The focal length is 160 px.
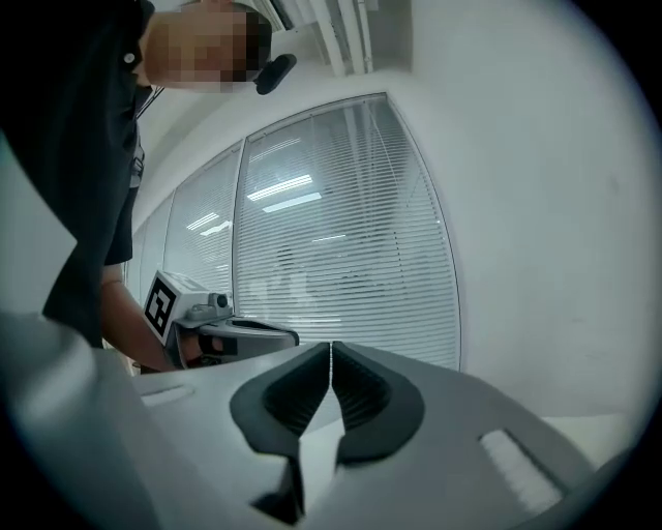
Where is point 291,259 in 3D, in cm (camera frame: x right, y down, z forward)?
(-19.1, -2.4, 73.3)

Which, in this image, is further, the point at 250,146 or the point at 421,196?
the point at 250,146

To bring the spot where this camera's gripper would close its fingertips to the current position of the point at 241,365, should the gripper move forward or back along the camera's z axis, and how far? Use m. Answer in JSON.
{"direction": "back", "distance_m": 0.047}

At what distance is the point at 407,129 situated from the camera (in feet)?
2.10

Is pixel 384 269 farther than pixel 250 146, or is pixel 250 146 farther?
pixel 250 146

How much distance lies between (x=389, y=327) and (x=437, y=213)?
20.72 inches

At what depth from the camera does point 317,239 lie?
0.71 meters

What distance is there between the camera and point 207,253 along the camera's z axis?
0.90m

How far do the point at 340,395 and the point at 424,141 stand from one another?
98.8 centimetres

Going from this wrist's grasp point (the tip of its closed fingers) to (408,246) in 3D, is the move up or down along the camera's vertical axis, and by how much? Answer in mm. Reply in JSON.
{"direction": "up", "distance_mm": 125}

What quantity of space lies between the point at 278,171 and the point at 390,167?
61.7 cm

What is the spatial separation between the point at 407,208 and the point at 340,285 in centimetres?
44.3

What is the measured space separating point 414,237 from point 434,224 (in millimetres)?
115

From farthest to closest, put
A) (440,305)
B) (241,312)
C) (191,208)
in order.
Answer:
(191,208)
(241,312)
(440,305)

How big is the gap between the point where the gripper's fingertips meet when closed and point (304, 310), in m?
0.62

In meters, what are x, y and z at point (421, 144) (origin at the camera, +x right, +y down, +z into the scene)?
(0.448, -0.596, 0.601)

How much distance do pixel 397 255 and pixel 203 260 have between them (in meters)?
1.20

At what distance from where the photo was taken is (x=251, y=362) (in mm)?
65

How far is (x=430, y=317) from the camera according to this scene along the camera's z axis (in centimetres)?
55.9

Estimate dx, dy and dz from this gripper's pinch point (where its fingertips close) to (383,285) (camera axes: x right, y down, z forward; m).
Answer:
(0.219, 0.032, 0.512)

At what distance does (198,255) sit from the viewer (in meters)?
0.93

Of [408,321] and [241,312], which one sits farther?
[241,312]

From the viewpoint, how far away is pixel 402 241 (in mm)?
616

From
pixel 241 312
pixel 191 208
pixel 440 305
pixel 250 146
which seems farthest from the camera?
pixel 191 208

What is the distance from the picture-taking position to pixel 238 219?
0.85 metres

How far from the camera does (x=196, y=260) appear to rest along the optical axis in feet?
3.07

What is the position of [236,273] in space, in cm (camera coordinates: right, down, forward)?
(-53.9, 5.4, 81.0)
